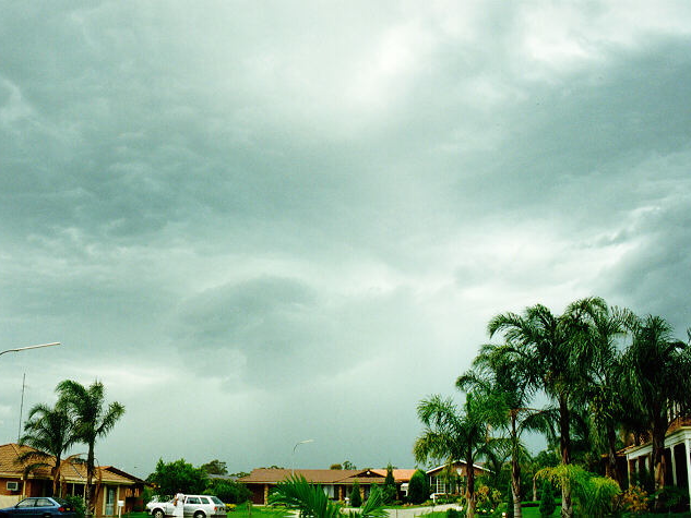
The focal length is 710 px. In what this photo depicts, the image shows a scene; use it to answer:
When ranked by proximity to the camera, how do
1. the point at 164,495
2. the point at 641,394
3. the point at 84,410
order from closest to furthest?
1. the point at 641,394
2. the point at 84,410
3. the point at 164,495

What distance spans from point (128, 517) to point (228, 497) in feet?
80.2

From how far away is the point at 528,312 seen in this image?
1378 inches

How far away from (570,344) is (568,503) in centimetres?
722

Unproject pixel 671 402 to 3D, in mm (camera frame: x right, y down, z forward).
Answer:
(14575, 6436, 31814)

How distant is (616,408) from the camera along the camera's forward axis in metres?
31.5

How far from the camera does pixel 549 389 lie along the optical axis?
112ft

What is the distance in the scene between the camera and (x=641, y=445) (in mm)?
42603

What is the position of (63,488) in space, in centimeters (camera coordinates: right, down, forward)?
(-2042, 1662, 5155)

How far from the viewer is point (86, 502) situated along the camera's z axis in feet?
156

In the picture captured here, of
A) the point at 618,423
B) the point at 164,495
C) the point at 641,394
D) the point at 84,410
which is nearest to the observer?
the point at 641,394

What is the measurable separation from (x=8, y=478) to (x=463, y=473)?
31869 millimetres

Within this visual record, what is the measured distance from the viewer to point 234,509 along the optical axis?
62.1 meters

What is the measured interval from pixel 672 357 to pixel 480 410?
30.5ft

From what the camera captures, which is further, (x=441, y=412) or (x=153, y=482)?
(x=153, y=482)

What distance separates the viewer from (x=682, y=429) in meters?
29.0

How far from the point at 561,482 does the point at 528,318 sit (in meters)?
7.91

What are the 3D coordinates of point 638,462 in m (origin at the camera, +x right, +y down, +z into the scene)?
(19.83, 13.84, 48.29)

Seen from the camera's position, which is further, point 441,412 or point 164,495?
point 164,495

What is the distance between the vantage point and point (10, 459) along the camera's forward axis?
4938cm

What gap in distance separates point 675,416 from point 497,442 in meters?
9.23

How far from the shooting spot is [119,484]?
5896 centimetres

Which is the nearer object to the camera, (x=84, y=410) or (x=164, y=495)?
(x=84, y=410)
